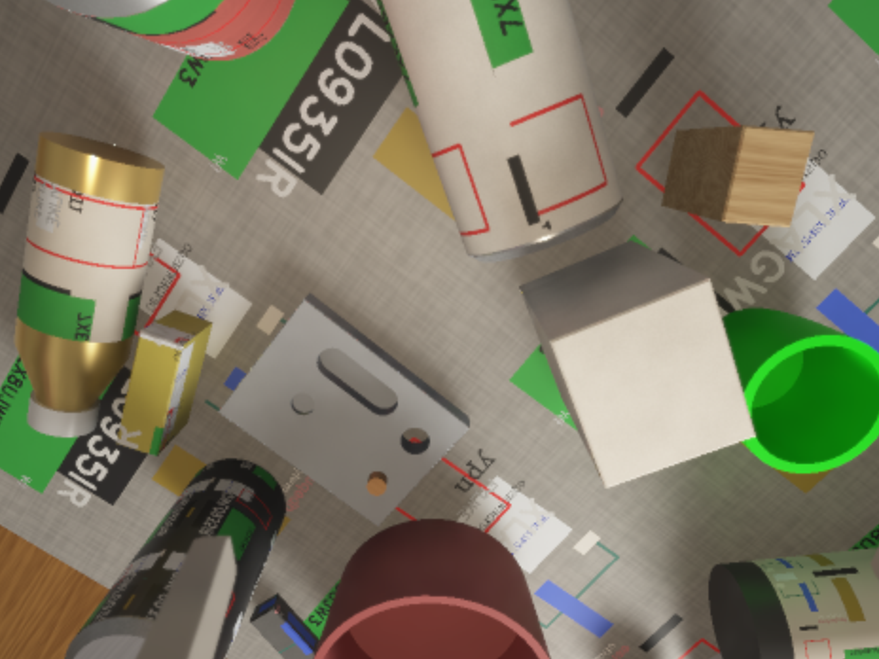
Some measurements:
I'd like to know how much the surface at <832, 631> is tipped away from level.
33 degrees
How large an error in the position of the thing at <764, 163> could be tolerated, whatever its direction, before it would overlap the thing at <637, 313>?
0.8in
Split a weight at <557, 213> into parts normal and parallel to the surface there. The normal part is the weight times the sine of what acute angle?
85 degrees
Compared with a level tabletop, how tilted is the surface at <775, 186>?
0 degrees
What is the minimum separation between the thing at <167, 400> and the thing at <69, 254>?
0.4in
